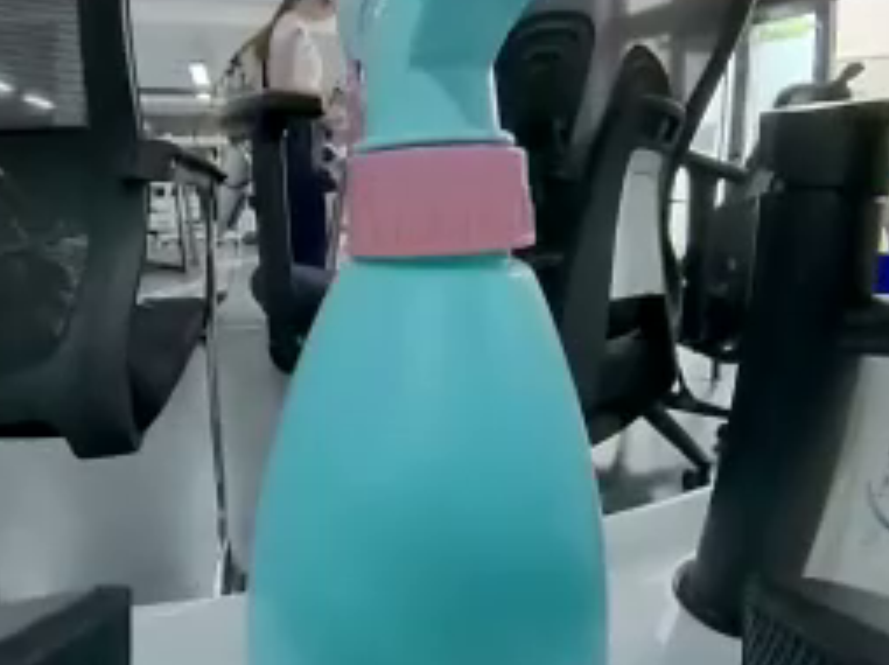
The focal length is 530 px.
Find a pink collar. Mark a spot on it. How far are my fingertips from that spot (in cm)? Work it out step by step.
Where the fingertips would meet: at (488, 575), depth ≈ 11.0 cm
Pink collar: at (435, 194), depth ≈ 7.2 cm
Ahead = object depth - fingertip depth = 7.2 - 11.0 = -3.8 cm
Right of the fingertips ≈ -1.0 cm
Down from the fingertips ≈ -7.3 cm
Total distance = √(ahead² + right² + down²) = √((-3.8)² + (-1.0)² + (-7.3)²) = 8.3 cm
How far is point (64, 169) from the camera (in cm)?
38.6
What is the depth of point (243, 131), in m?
0.599
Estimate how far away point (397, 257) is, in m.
0.076
